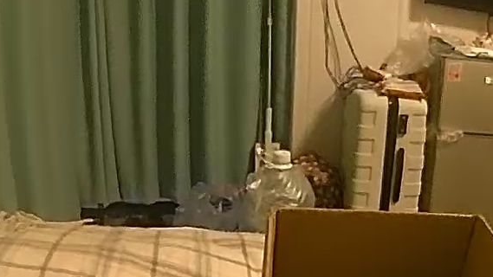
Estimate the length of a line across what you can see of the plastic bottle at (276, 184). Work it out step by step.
Actual size ≈ 23.4 cm
Edge pixels: (244, 202), (303, 171)
Size in the image = √((303 − 244)² + (202 − 171)²) = 67 px
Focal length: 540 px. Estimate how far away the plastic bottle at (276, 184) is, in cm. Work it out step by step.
Depth = focal length × actual size ÷ size in the image = 540 × 23.4 ÷ 67 = 188.6 cm
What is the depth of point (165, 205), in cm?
243.1
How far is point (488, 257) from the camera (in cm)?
40.8
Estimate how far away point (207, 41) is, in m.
2.226
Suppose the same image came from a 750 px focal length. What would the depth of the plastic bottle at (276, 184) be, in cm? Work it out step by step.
Depth = focal length × actual size ÷ size in the image = 750 × 23.4 ÷ 67 = 261.9 cm
